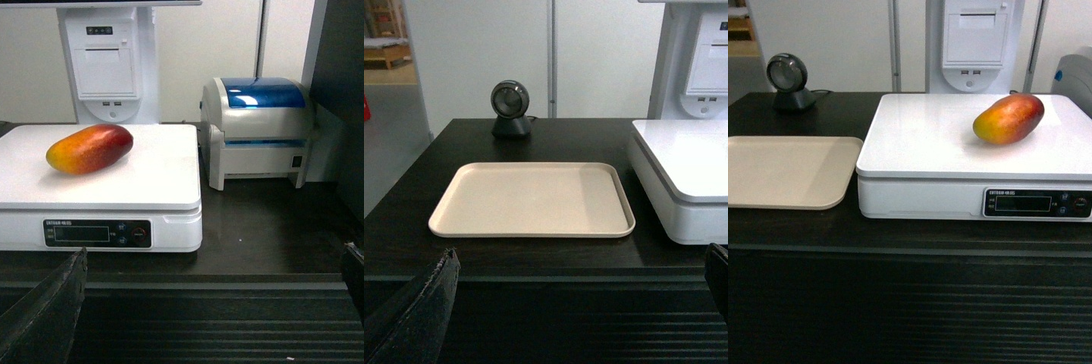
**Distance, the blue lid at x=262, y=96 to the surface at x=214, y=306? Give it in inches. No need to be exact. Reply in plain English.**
A straight line from the blue lid at x=262, y=96 to the surface at x=214, y=306 would be 13 in long.

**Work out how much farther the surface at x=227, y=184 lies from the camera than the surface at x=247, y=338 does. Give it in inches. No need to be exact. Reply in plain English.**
The surface at x=227, y=184 is farther from the camera than the surface at x=247, y=338 by 6 in.

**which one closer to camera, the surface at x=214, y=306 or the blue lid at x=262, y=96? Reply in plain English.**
For the surface at x=214, y=306 versus the blue lid at x=262, y=96, closer to the camera is the surface at x=214, y=306.

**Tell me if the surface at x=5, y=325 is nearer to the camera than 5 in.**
Yes

